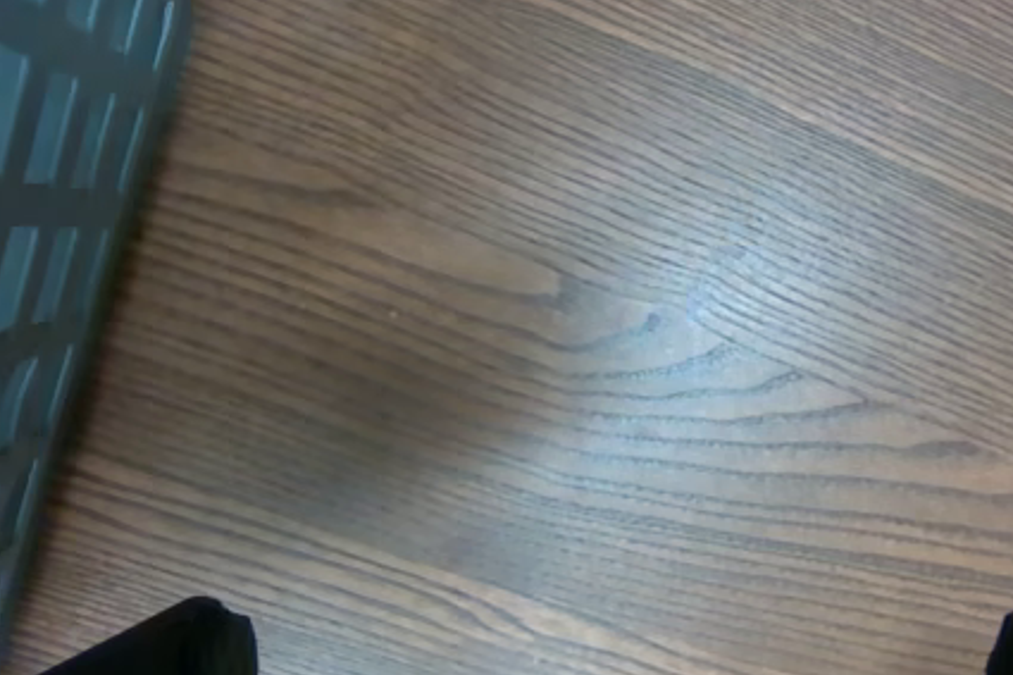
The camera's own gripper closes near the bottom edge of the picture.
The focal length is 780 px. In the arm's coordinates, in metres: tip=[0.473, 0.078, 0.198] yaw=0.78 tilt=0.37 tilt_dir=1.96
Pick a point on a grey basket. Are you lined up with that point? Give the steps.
Grey basket: pixel (15, 34)
Where the gripper would land: (530, 399)
Gap right in the image ≈ -0.106 m
Gap up in the image ≈ 0.091 m
Image right, in the arm's axes = (cos(yaw), sin(yaw)) = (cos(0.78), sin(0.78)) = (0.711, 0.703)
Image up, in the arm's axes = (-sin(yaw), cos(yaw)) = (-0.703, 0.711)
Move = gap right × image right + gap up × image up = -0.106 × (0.711, 0.703) + 0.091 × (-0.703, 0.711) = (-0.139, -0.010) m
Goal = tip + move = (0.473, 0.078) + (-0.139, -0.010) = (0.334, 0.068) m
Distance to move = √((-0.139)² + (-0.010)²) = 0.139 m
Lined up (within 0.02 m)? 0.139 ≥ 0.02, so no
